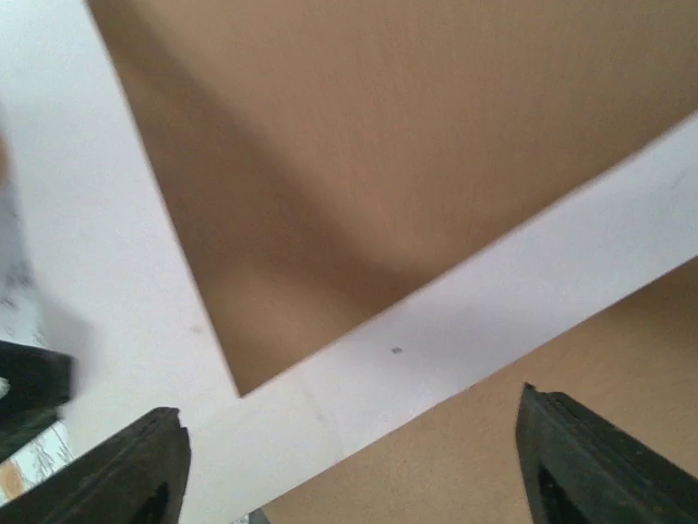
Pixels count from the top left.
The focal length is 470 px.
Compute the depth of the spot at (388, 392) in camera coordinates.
approximately 13 centimetres

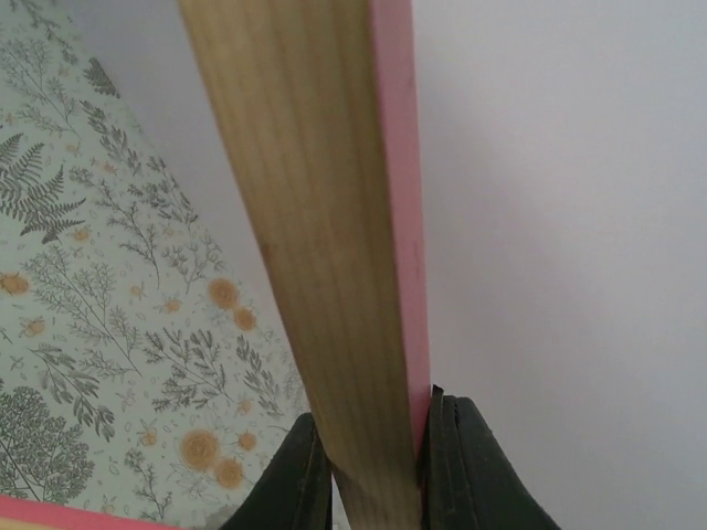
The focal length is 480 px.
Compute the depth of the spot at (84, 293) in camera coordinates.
approximately 47 centimetres

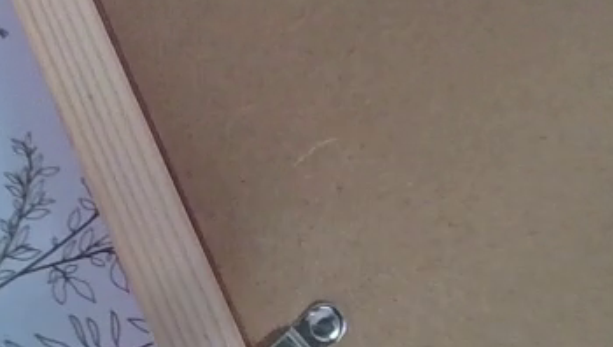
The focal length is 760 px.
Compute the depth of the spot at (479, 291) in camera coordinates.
approximately 16 centimetres

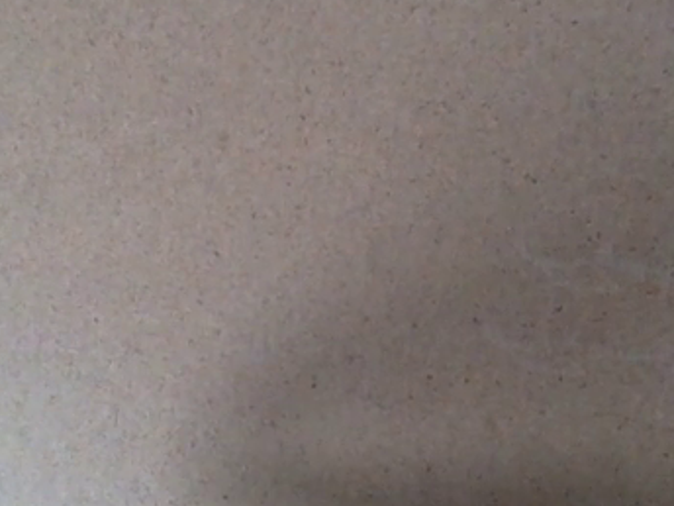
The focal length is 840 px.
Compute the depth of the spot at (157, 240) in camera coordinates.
approximately 12 centimetres

